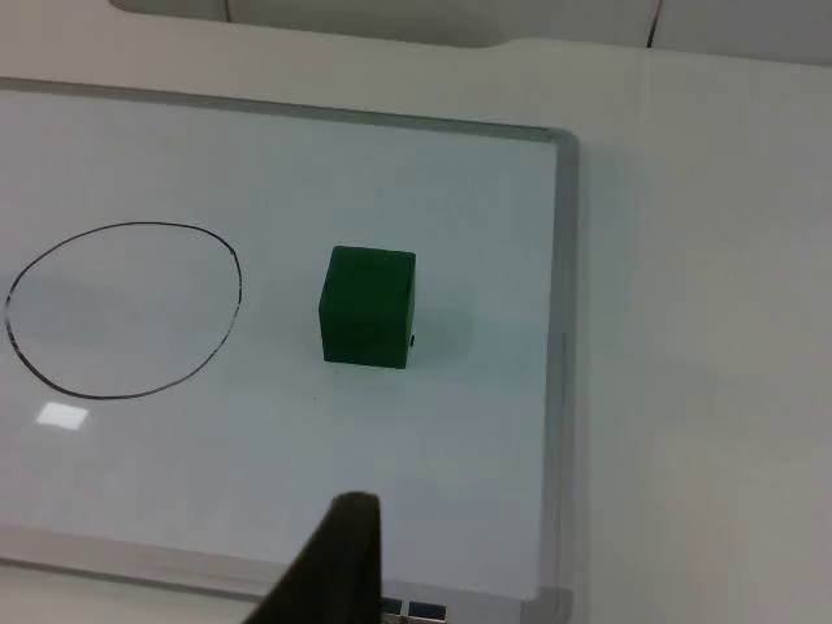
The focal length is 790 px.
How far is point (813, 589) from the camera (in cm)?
38.8
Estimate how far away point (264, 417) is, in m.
0.444
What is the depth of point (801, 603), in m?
0.384
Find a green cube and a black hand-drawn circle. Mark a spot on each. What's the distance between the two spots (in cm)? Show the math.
Green cube: at (365, 308), depth ~ 43.1 cm
Black hand-drawn circle: at (53, 384), depth ~ 46.0 cm
Gap across the image ~ 18.6 cm
Depth gap = 46.0 - 43.1 = 2.9 cm
Distance = sqrt(gap across the image**2 + depth gap**2) = sqrt(18.6**2 + 2.9**2) = 18.8 cm
